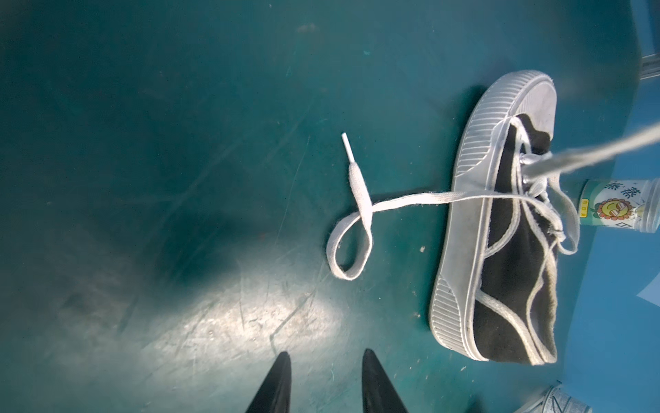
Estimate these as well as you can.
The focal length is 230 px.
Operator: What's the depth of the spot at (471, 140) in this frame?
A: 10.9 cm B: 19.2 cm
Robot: B
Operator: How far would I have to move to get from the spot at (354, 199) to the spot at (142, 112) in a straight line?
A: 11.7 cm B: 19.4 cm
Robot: A
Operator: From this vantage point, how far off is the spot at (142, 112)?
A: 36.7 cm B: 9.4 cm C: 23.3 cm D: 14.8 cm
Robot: B
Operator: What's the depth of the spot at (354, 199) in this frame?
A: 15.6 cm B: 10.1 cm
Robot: A
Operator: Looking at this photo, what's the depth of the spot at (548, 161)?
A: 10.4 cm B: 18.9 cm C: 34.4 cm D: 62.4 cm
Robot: B
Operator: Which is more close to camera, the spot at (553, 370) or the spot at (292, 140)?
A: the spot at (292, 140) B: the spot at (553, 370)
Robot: A
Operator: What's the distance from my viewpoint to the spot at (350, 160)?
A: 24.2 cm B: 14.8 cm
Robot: B
